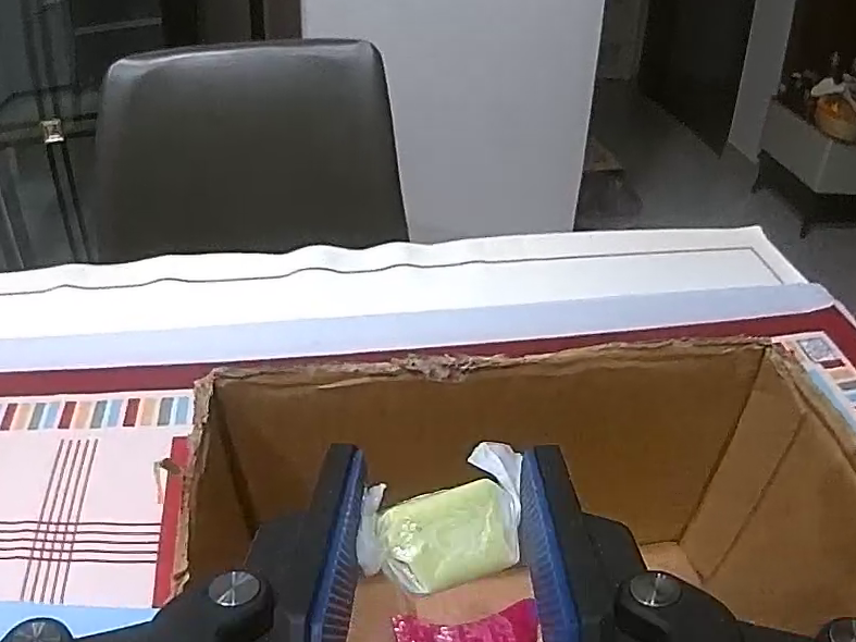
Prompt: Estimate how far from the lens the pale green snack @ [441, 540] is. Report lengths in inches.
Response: The pale green snack @ [441, 540] sits about 4.5 inches away.

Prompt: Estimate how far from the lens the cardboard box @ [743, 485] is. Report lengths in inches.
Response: The cardboard box @ [743, 485] sits about 10.9 inches away.

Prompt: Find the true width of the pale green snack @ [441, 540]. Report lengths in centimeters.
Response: I'd put it at 2.3 centimeters.

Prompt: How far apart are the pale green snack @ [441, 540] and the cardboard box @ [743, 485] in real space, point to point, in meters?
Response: Around 0.216 meters.

